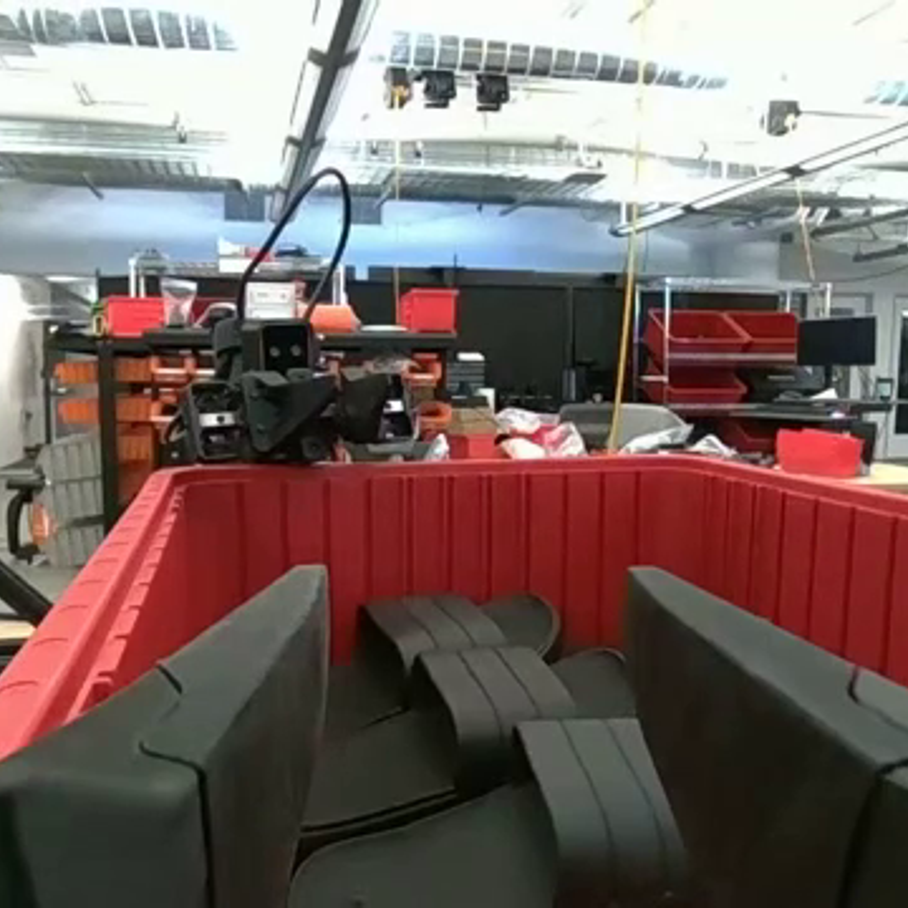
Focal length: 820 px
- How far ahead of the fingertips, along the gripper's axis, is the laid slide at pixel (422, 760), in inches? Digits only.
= 10.5
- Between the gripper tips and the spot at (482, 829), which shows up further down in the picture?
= the spot at (482, 829)
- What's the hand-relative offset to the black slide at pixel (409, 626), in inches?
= 0.1 to the left, then 9.4 down, then 14.7 forward
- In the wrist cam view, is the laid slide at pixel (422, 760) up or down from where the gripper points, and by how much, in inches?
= 10.2 down
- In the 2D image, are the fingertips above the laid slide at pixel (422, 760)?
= yes
